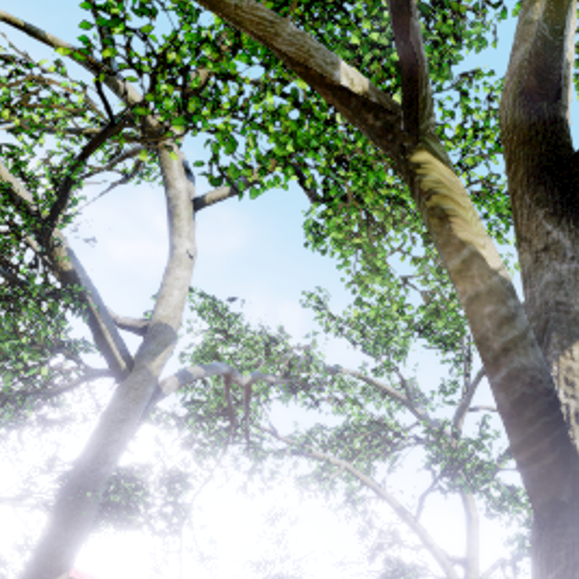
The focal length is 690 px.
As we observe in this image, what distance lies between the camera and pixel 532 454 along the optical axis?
334 centimetres

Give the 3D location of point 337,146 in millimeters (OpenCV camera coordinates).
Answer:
(830, -2390, 11442)

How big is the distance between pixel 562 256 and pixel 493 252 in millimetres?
445

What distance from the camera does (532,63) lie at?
13.5ft

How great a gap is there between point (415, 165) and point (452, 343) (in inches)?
1547

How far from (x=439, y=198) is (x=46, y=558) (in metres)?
11.6

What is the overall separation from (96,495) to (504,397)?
11.4 metres

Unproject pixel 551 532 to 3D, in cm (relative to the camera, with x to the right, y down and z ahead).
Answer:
(123, 111, 323)

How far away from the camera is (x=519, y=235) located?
4.05m

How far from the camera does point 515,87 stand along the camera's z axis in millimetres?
4433

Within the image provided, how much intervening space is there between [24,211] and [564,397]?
383 inches

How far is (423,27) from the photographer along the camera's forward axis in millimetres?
7777

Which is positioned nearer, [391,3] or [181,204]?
[391,3]

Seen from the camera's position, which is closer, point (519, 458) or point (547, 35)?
point (519, 458)

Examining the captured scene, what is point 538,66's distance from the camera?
4.09 metres

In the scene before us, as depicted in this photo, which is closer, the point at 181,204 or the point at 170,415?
the point at 181,204

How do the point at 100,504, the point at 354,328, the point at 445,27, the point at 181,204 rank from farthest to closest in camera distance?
the point at 354,328, the point at 181,204, the point at 100,504, the point at 445,27

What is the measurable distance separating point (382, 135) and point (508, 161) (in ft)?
3.05

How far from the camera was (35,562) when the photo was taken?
13.4 meters

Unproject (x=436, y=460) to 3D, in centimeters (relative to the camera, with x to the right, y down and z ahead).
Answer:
(731, 804, 3421)

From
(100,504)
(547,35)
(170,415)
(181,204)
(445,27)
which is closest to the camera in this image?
(547,35)

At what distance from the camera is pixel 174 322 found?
15.6 metres

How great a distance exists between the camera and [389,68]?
781cm
